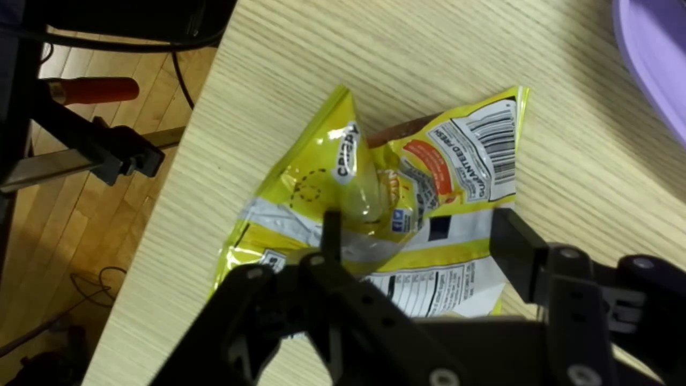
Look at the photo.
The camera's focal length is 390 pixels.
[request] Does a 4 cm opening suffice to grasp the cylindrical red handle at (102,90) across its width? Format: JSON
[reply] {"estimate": true}
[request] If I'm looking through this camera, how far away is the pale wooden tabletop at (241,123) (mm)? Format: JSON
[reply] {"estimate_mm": 220}
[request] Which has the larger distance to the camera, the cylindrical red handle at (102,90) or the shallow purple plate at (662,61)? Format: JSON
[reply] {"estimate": "cylindrical red handle"}
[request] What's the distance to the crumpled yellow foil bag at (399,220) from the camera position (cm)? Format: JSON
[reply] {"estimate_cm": 15.9}
